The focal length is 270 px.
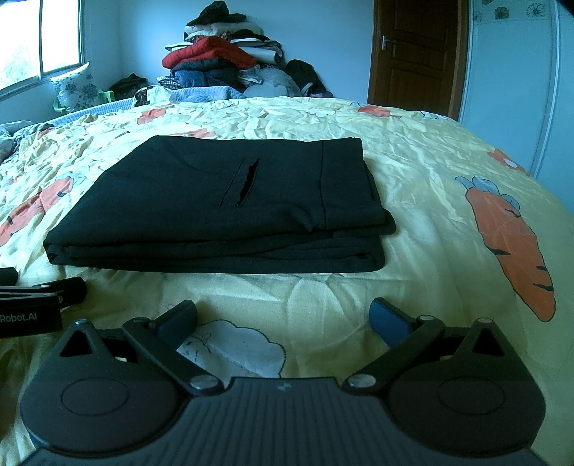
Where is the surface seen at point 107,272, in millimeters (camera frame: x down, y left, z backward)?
(24, 131, -165)

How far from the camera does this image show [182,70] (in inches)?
61.14

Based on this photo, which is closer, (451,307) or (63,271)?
(451,307)

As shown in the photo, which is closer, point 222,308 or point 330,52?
point 222,308

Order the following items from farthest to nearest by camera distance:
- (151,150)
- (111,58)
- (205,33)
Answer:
1. (111,58)
2. (205,33)
3. (151,150)

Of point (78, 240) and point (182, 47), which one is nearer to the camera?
point (78, 240)

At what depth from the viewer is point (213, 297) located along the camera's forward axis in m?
0.152

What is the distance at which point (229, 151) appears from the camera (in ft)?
0.888

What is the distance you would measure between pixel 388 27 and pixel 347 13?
0.381 m

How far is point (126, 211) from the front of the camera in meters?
0.185

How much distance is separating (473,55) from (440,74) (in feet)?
3.710

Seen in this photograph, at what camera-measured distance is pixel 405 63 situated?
181.5 cm

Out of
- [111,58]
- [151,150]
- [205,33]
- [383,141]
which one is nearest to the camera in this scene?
[151,150]

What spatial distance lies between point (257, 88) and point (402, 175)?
184.4cm

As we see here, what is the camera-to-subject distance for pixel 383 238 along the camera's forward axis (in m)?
0.189

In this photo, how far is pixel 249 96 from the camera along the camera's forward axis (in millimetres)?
1761

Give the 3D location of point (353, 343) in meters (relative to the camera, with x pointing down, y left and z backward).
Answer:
(0.052, -0.035, -0.126)

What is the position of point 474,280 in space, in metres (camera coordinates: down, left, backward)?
(0.028, -0.132, -0.153)

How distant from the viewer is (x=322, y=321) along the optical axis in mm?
138

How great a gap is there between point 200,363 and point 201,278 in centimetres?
6.0

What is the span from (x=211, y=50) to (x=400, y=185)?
1.815 m

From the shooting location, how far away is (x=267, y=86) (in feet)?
5.758

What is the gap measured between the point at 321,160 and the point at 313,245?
0.104m
